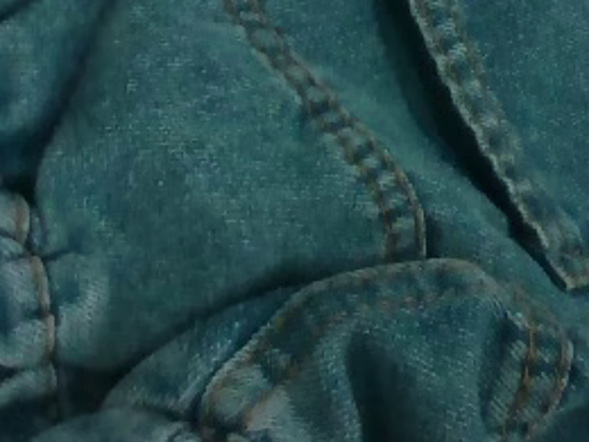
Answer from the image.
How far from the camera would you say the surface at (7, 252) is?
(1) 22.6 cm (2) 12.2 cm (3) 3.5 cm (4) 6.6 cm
1
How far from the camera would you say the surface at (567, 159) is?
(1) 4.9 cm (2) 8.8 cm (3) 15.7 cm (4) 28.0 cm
4
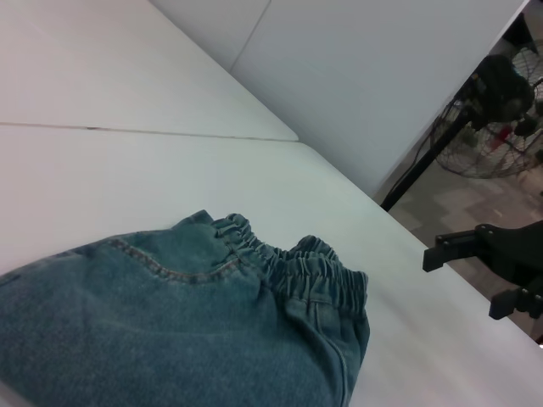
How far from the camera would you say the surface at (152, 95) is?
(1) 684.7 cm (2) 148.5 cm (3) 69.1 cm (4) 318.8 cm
3
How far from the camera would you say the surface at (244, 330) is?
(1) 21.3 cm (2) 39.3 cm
2
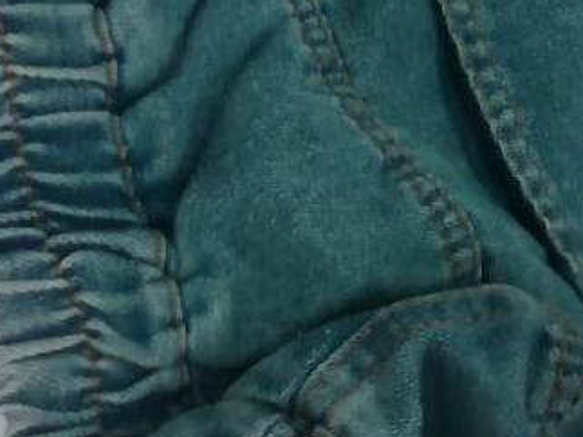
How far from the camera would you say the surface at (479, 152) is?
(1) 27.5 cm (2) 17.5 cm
1
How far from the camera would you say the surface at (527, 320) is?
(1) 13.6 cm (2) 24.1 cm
2
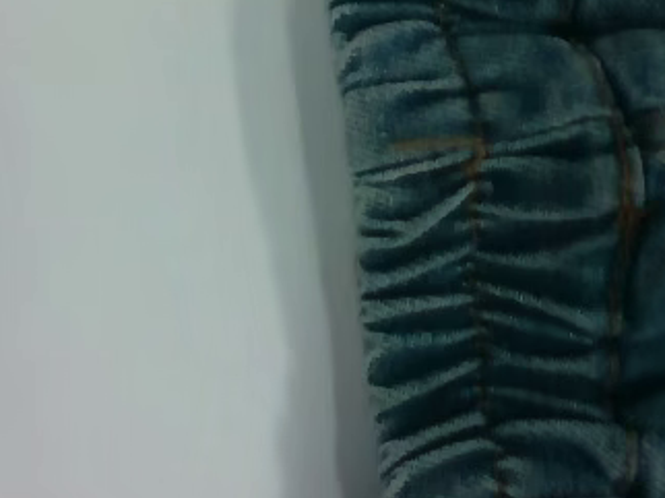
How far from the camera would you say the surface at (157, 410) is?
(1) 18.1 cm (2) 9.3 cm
1
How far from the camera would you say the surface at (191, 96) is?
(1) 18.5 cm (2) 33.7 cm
1
